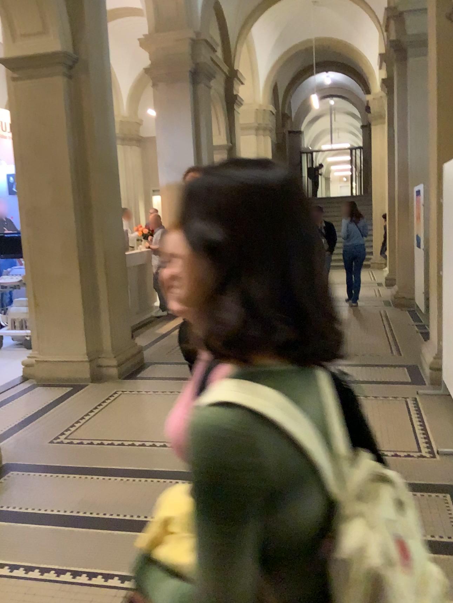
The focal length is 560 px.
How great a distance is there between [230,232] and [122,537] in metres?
2.47

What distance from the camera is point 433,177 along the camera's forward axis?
4.64 metres

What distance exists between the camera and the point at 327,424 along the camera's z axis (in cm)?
73

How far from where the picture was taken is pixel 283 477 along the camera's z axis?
706 mm

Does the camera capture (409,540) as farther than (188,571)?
No

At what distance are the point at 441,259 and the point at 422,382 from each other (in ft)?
3.76

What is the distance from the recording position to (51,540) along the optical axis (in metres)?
2.87

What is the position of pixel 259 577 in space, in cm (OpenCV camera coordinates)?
(4, 35, 72)

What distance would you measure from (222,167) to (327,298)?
244mm

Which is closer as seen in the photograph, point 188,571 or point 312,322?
point 312,322

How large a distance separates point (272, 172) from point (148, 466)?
3.18 meters

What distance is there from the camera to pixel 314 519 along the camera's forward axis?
74cm

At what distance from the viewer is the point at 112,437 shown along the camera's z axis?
4.14 metres

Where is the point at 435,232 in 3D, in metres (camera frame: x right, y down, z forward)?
(1.77, -0.58, 4.67)

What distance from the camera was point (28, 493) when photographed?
3.40 meters

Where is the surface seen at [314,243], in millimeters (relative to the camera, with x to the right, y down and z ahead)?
(121, -80, 760)

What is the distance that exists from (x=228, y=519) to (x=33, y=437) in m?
3.84

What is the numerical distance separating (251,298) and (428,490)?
9.59 feet

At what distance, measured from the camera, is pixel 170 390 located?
16.4 feet

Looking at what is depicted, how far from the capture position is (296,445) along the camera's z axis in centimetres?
71
